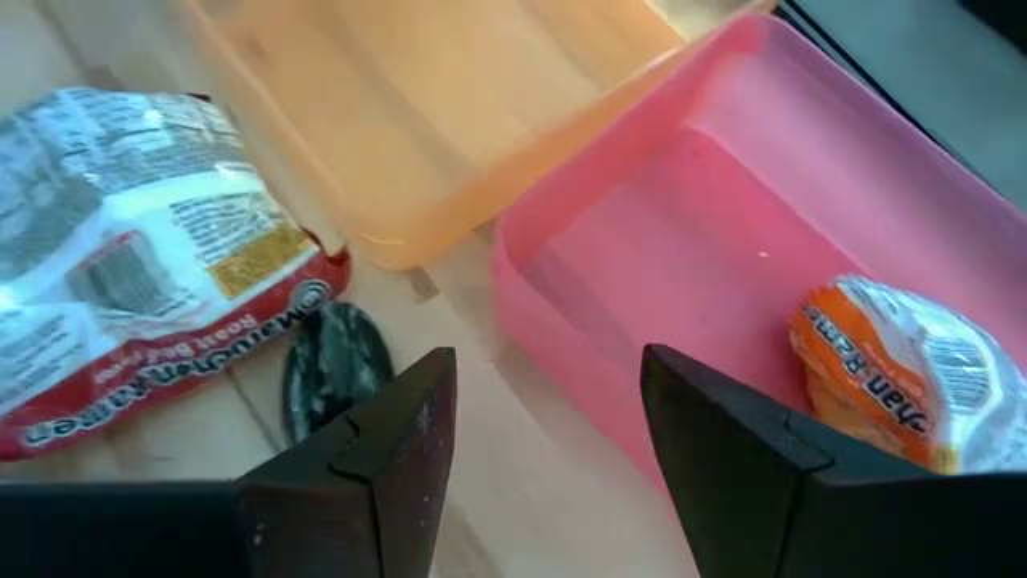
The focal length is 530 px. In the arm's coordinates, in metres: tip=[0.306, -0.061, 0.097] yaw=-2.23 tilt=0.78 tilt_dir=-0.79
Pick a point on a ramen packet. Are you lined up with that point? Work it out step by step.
Ramen packet: at (162, 270)
Going straight down, the gripper lands at: (500, 442)
Offset right in the picture: about -0.115 m
Offset up in the picture: about 0.042 m
Picture right, in the arm's axes = (cos(yaw), sin(yaw)) = (cos(-2.23), sin(-2.23)) = (-0.612, -0.790)
Picture up, in the arm's axes = (-sin(yaw), cos(yaw)) = (0.790, -0.612)
Move = offset right * picture right + offset up * picture up = -0.115 * (-0.612, -0.790) + 0.042 * (0.790, -0.612) = (0.104, 0.065) m
New position = tip + move = (0.306, -0.061) + (0.104, 0.065) = (0.410, 0.004) m
Distance to move = sqrt(0.104^2 + 0.065^2) = 0.123 m
Lined up (within 0.02 m)? 0.123 >= 0.02, so no
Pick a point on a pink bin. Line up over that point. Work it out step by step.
Pink bin: at (761, 185)
Going straight down, the gripper lands at: (500, 442)
Offset right in the picture: about 0.143 m
Offset up in the picture: about 0.139 m
Picture right, in the arm's axes = (cos(yaw), sin(yaw)) = (cos(-2.23), sin(-2.23)) = (-0.612, -0.790)
Picture up, in the arm's axes = (-sin(yaw), cos(yaw)) = (0.790, -0.612)
Move = offset right * picture right + offset up * picture up = 0.143 * (-0.612, -0.790) + 0.139 * (0.790, -0.612) = (0.022, -0.198) m
New position = tip + move = (0.306, -0.061) + (0.022, -0.198) = (0.328, -0.259) m
Distance to move = sqrt(0.022^2 + (-0.198)^2) = 0.199 m
Lined up before the move (within 0.02 m)? 0.199 >= 0.02, so no
